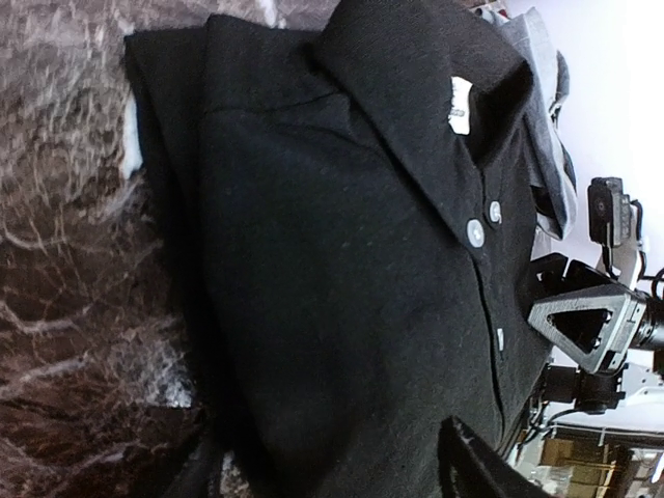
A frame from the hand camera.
The pale button @ (473, 228) is, relative to the gripper in this image, on the right.
Left/right direction to push the pale button @ (473, 228) to the black cloth @ (319, 189): left.
the pale button @ (473, 228) is the destination; in depth from the camera, the black cloth @ (319, 189) goes farther
